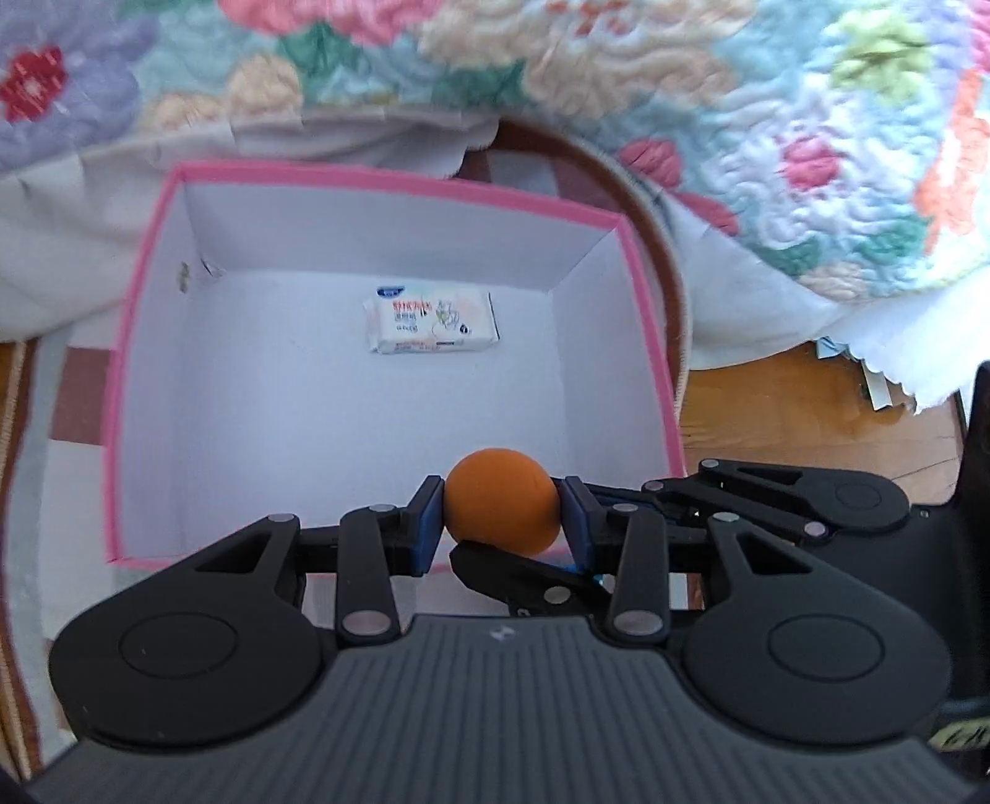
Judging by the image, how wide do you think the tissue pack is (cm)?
5.0
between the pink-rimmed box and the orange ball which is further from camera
pink-rimmed box
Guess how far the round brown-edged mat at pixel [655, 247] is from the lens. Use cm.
31.2
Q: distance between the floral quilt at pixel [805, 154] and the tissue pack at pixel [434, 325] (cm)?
26.1
